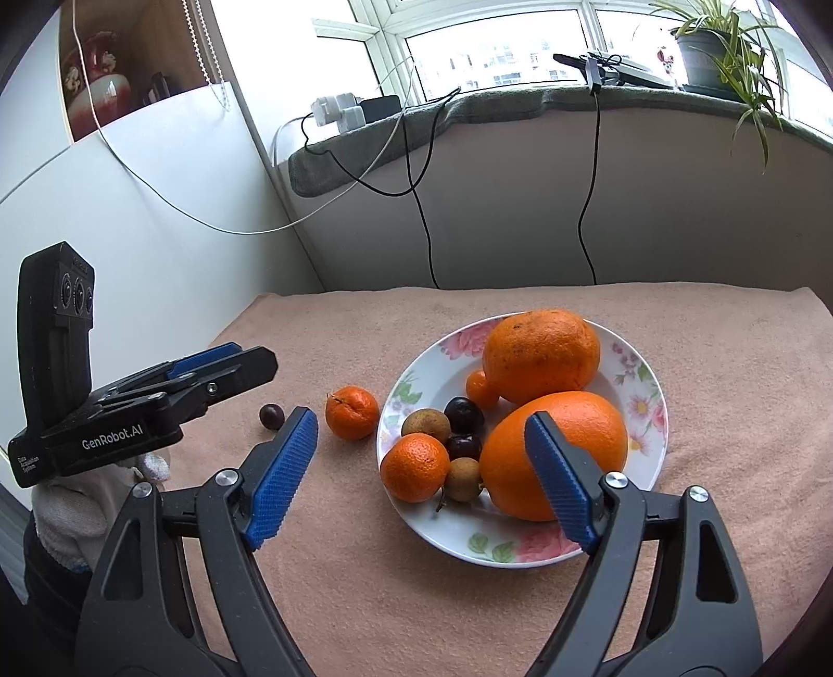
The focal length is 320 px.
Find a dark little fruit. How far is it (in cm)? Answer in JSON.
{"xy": [464, 414], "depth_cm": 19.4}
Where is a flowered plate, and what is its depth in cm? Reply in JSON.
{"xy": [475, 532], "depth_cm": 13.8}
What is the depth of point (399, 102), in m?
0.429
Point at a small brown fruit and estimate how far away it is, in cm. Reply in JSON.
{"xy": [429, 422], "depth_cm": 18.0}
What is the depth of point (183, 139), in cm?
32.1
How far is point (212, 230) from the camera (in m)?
0.405
